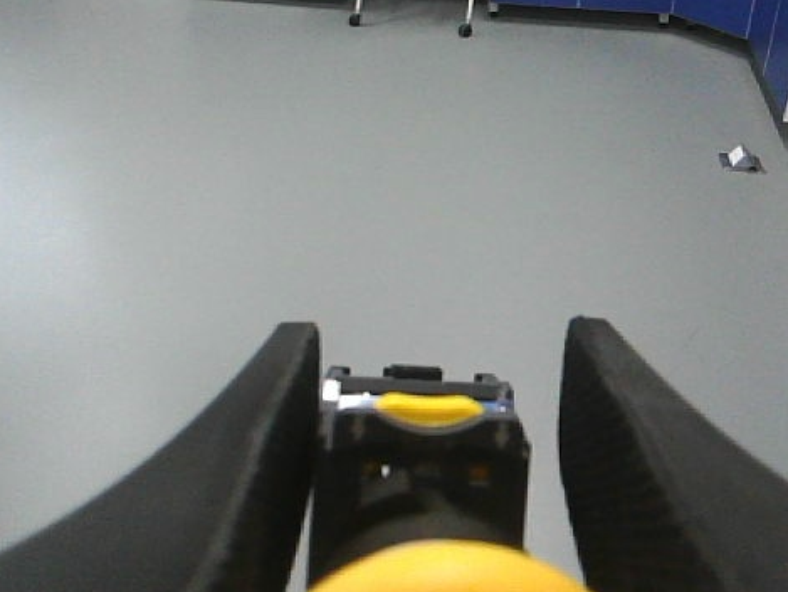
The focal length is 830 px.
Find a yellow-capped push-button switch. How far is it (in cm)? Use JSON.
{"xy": [420, 411], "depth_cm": 10.7}
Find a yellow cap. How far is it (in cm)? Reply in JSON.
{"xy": [417, 572], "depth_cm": 7.8}
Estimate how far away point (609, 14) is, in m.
3.778
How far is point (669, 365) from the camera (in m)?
1.687
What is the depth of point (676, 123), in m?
2.745
